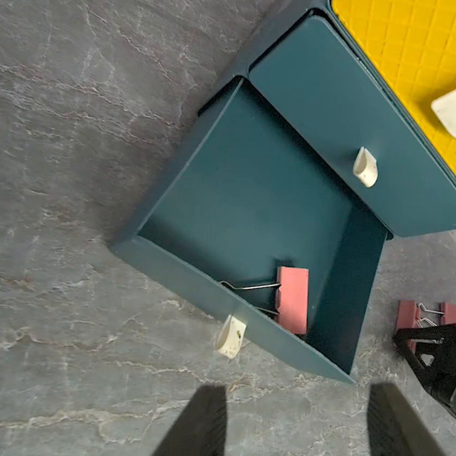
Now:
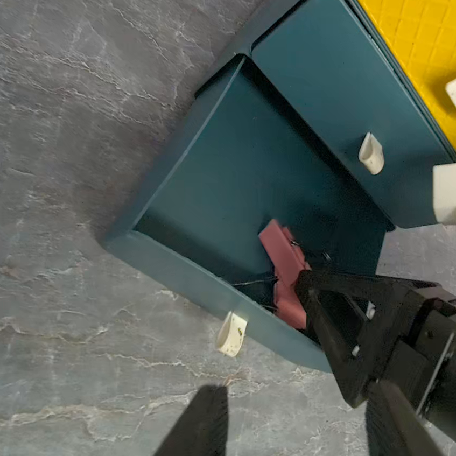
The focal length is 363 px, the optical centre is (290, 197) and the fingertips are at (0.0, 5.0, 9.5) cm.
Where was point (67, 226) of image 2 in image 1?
[79, 242]
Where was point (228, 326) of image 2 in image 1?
[227, 328]
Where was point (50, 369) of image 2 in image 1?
[64, 375]
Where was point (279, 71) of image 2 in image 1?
[275, 91]
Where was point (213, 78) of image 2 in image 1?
[214, 97]
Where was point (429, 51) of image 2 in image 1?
[414, 71]
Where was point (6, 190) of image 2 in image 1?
[23, 209]
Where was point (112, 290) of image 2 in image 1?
[121, 301]
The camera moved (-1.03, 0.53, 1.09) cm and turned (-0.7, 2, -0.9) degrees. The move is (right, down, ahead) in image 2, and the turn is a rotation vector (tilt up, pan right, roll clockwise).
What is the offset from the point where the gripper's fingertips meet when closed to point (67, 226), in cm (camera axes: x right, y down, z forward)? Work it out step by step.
In image 1: (79, 242)
Lens distortion: small
Corrected for the turn = (79, 242) rotated by (0.7, -2, 0.9) degrees = (61, 235)
Disparity in y = 235 − 226 = 9 px, too small to triangulate
Depth by eye ≈ 21.1 cm
Right of the camera = (x − centre x) × depth / focal length = (67 − 290) × 21.1 / 363 = -13.0 cm
Down from the camera = (y − centre y) × depth / focal length = (226 − 197) × 21.1 / 363 = 1.7 cm
From the fingertips = (right, down, depth) − fingertips = (-13.0, 1.7, 21.1) − (0.0, 5.0, 9.5) = (-13.0, -3.3, 11.6) cm
If I closed now, would that point be between the fingertips? no
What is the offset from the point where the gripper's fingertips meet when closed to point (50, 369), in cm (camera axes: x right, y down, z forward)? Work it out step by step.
In image 1: (64, 375)
Lens distortion: small
Corrected for the turn = (64, 375) rotated by (0.7, -2, 0.9) degrees = (45, 370)
Disparity in x = 45 − 50 = -5 px, too small to triangulate
Depth by eye ≈ 19.3 cm
Right of the camera ≈ -12.8 cm
Down from the camera ≈ 8.6 cm
From the fingertips = (right, down, depth) − fingertips = (-12.8, 8.6, 19.3) − (0.0, 5.0, 9.5) = (-12.8, 3.6, 9.8) cm
If I closed now, would that point be between the fingertips? no
